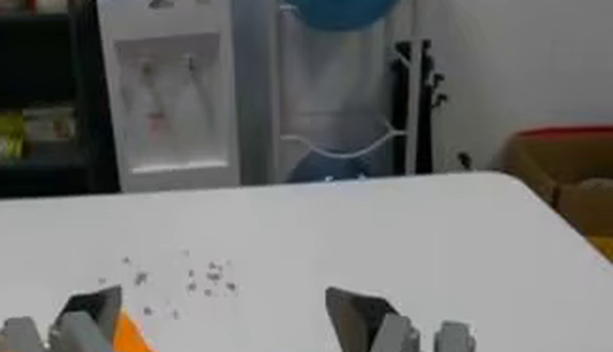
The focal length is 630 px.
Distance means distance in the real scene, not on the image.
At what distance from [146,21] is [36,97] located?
0.60 metres

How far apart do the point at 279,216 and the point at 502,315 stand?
0.20m

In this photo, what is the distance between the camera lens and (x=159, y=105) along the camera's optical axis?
1451 millimetres

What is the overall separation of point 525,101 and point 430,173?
1.301 ft

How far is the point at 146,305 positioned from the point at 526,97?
1743mm

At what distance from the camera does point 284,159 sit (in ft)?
5.61

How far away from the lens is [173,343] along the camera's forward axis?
39.3cm

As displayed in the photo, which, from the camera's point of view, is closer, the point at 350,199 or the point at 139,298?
the point at 139,298

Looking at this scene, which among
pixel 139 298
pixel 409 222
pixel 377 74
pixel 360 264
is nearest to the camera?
pixel 139 298

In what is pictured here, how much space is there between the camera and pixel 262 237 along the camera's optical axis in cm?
51.5

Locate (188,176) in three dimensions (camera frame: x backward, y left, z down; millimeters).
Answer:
(-1516, 293, 2)

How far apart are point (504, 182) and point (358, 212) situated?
0.14 metres

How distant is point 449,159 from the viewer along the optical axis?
1987 mm

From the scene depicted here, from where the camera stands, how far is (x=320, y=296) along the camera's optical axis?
0.44m

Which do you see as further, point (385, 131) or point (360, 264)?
point (385, 131)

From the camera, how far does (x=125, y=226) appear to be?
53.1 cm

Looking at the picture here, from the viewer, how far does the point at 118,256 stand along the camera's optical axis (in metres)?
0.49

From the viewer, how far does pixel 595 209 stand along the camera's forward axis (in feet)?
5.56

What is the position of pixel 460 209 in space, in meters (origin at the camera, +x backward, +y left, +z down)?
(-0.558, -0.126, 0.027)

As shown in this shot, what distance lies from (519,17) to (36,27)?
1.36 meters

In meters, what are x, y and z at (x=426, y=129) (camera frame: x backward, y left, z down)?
(-1.803, -0.319, -0.128)

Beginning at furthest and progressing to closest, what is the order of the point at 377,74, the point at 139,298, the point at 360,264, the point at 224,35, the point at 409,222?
the point at 377,74
the point at 224,35
the point at 409,222
the point at 360,264
the point at 139,298
